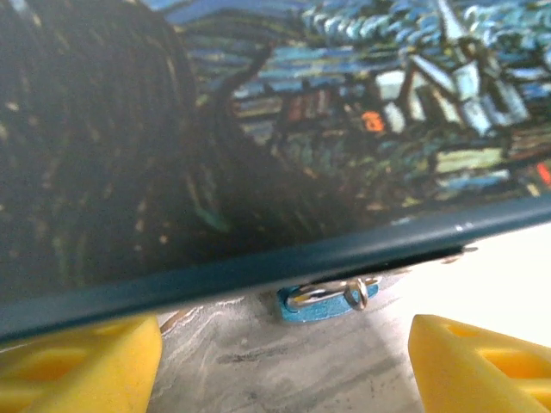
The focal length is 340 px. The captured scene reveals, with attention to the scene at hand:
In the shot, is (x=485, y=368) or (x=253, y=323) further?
(x=253, y=323)

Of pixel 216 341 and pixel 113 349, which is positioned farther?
pixel 216 341

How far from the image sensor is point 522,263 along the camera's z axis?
0.114m

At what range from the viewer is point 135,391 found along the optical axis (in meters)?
0.080

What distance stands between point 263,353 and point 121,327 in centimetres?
4.0

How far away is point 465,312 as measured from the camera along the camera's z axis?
0.353ft

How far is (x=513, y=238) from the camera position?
0.383 ft

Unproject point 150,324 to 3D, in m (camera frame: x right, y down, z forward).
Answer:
(-0.034, 0.031, 0.088)

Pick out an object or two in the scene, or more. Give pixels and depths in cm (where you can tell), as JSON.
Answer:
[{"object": "box", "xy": [259, 129]}, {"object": "padlock", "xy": [323, 303], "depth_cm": 9.6}]

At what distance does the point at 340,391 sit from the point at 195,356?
1.70 inches

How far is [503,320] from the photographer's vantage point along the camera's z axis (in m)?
0.108

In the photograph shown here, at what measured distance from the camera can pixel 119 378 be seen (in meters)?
0.072

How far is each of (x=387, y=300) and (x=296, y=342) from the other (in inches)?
1.25

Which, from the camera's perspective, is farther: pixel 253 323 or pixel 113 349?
pixel 253 323

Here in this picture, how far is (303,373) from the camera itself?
0.098 m

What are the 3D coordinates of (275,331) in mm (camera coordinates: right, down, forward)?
(-1, 37, 101)

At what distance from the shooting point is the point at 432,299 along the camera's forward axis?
10.8 cm
